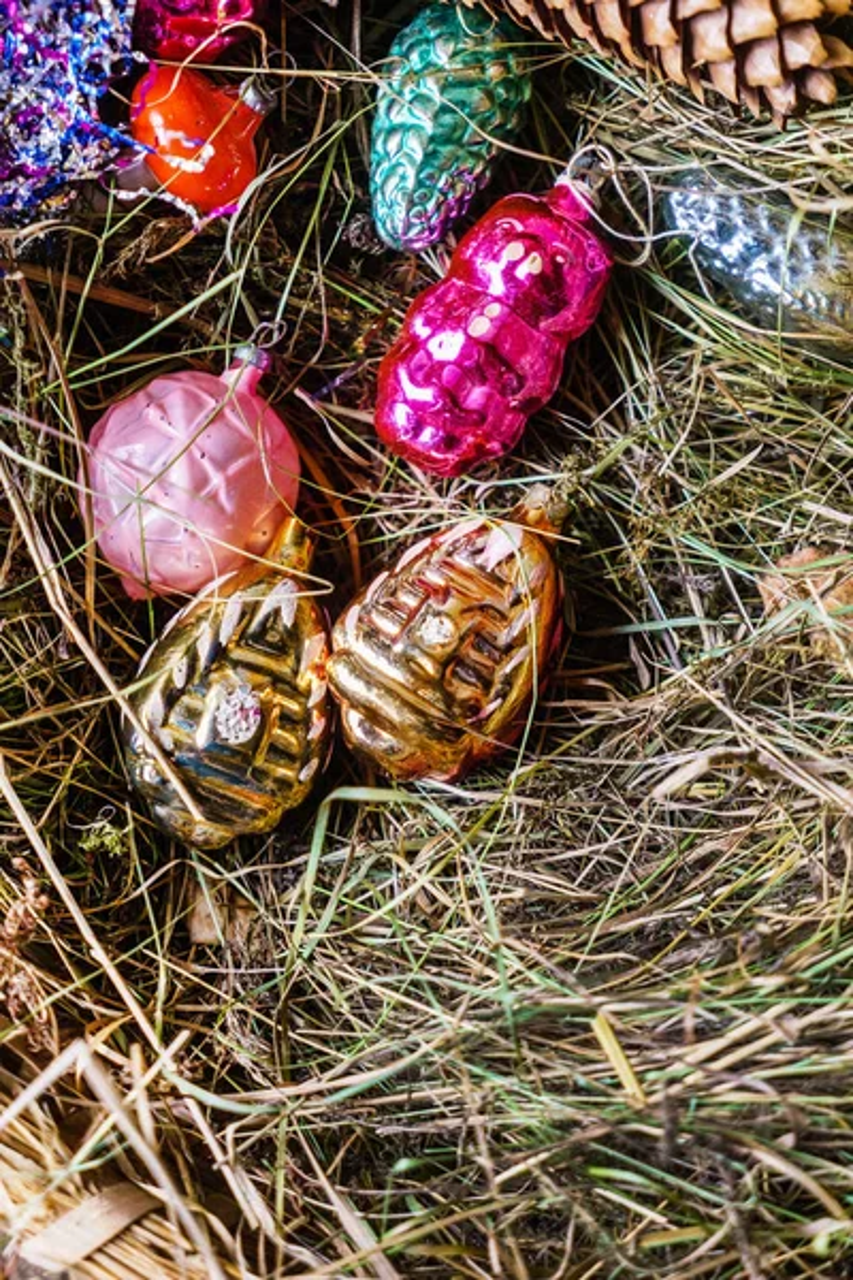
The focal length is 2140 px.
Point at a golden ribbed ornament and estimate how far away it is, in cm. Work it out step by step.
Position in the image: (233, 702)
Edges: (190, 843), (293, 519)
Span in the image = √((293 - 190)² + (843 - 519)²) = 340 px
Physical span ≈ 7.9 cm
Depth = focal length · physical span / span in the image = 2140 · 7.9 / 340 = 49.7 cm
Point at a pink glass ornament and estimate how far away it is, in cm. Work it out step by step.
Position in the image: (493, 331)
Edges: (410, 461), (581, 195)
Span in the image = √((581 - 410)² + (461 - 195)²) = 316 px
Physical span ≈ 7.4 cm
Depth = focal length · physical span / span in the image = 2140 · 7.4 / 316 = 50.1 cm
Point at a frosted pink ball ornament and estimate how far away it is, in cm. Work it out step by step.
Position in the image: (190, 478)
Edges: (124, 587), (263, 355)
Span in the image = √((263 - 124)² + (587 - 355)²) = 270 px
Physical span ≈ 6.3 cm
Depth = focal length · physical span / span in the image = 2140 · 6.3 / 270 = 49.9 cm
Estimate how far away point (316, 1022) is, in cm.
50.1
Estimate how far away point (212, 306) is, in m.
0.53
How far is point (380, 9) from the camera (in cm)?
52.4
